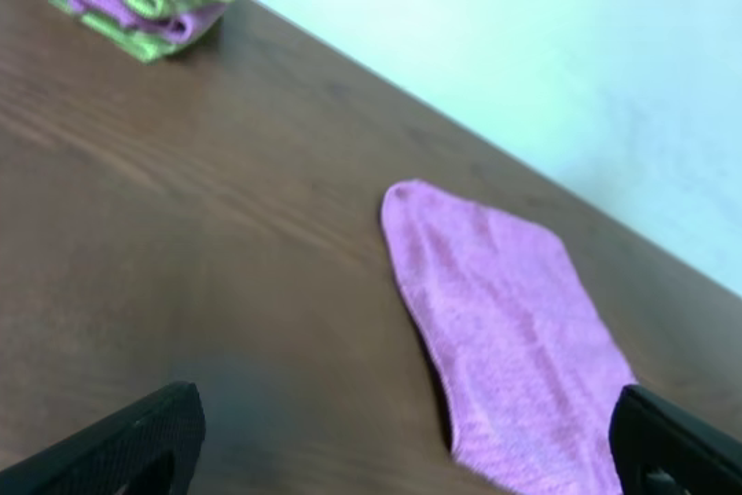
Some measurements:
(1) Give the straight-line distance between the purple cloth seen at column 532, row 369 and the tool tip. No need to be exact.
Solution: roughly 0.32 m
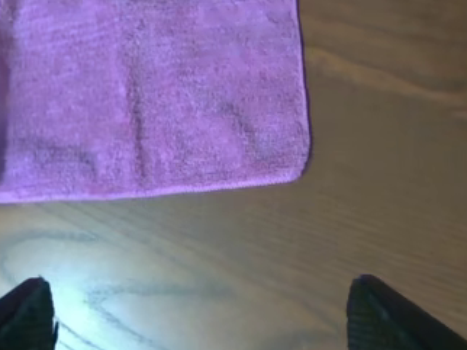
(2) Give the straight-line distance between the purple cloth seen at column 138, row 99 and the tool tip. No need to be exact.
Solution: roughly 0.31 m
